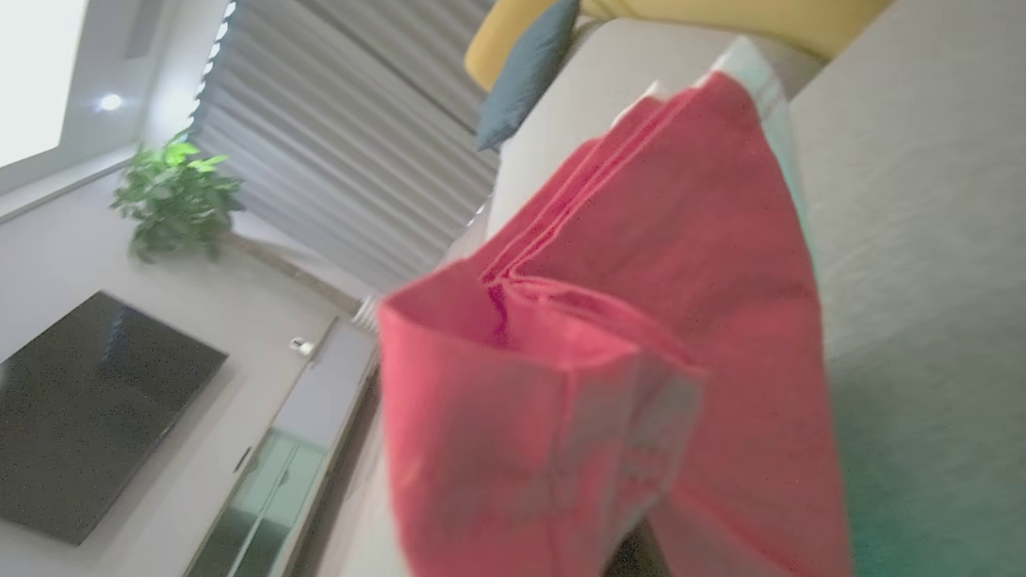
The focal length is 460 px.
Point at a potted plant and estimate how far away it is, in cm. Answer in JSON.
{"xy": [175, 193], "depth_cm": 281.9}
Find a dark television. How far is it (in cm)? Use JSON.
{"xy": [57, 424], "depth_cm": 192.5}
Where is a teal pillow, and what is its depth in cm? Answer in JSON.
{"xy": [539, 49], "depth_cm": 143.2}
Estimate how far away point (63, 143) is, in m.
2.734
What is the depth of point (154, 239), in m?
2.866
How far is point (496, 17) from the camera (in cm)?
237.2
